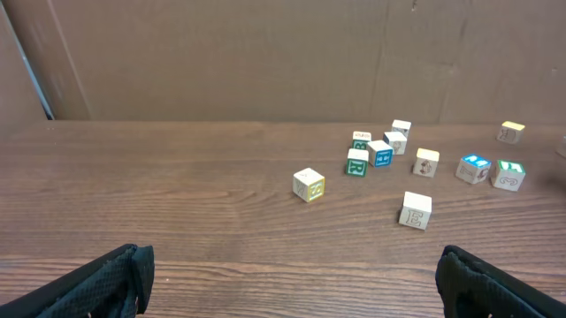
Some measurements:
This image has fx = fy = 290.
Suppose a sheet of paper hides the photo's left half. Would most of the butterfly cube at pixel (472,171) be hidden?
no

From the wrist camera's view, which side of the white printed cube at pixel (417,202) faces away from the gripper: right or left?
right

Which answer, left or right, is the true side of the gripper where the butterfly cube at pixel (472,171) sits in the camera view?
right

